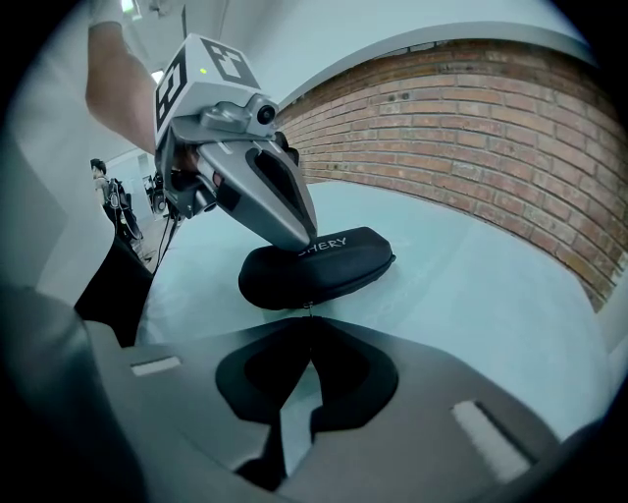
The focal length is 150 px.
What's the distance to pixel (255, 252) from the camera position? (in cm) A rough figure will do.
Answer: 14 cm.
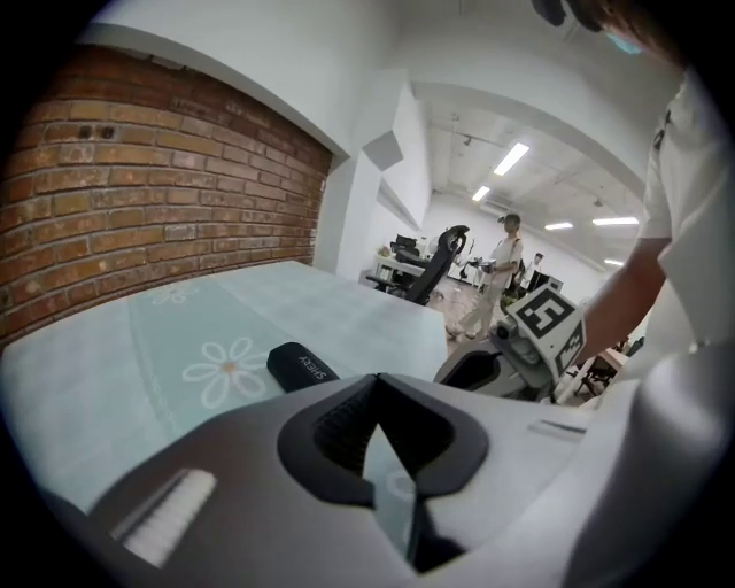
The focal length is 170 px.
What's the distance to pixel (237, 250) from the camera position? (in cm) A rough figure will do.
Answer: 62 cm.
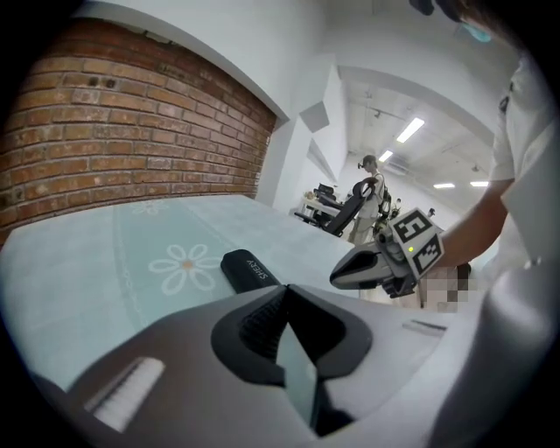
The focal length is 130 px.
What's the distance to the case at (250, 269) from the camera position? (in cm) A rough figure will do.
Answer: 21 cm.
